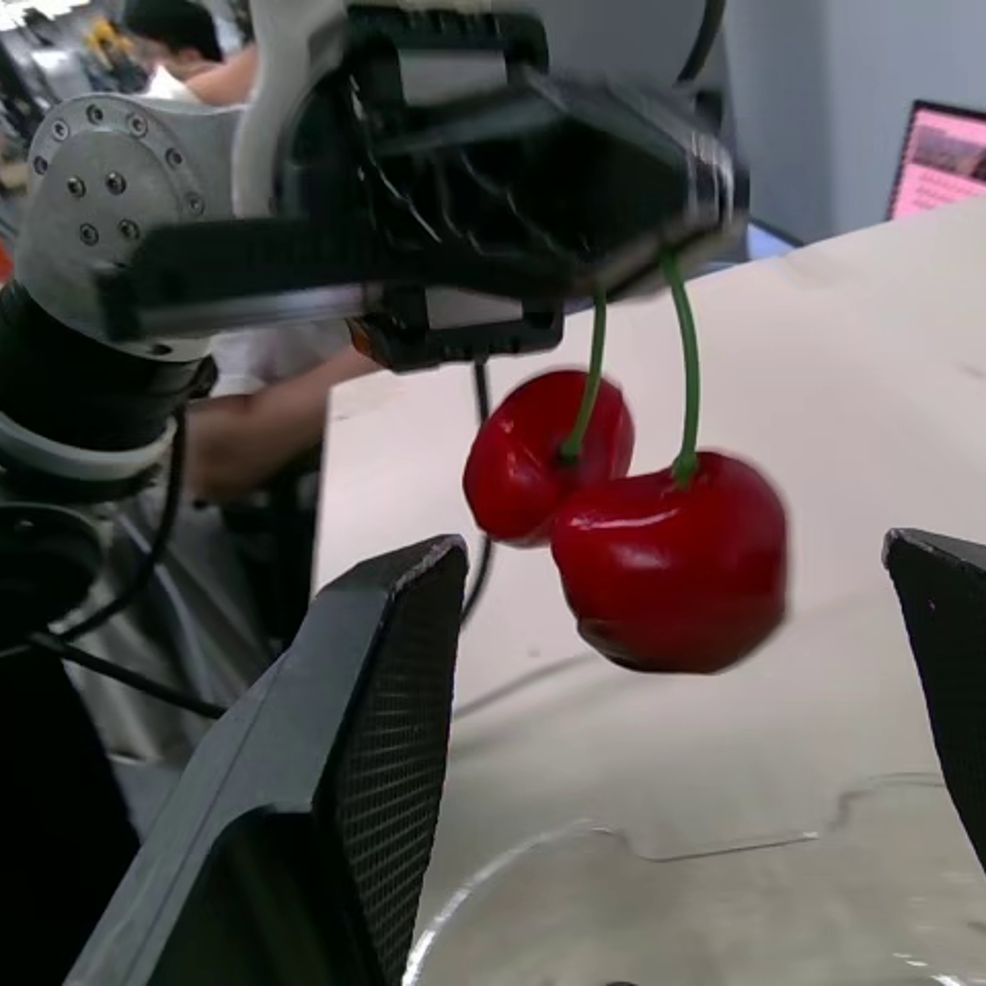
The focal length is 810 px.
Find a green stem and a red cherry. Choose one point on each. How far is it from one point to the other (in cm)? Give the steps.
Green stem: at (572, 450), depth ≈ 12.4 cm
Red cherry: at (672, 574), depth ≈ 9.1 cm
Offset in the image plane ≈ 2.0 cm
Depth offset = 12.4 - 9.1 = 3.3 cm
Distance = sqrt(offset in the image plane^2 + depth offset^2) = sqrt(2.0^2 + 3.3^2) = 3.9 cm
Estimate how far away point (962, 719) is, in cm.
8.5
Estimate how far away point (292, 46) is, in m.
0.146
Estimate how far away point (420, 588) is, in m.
0.086
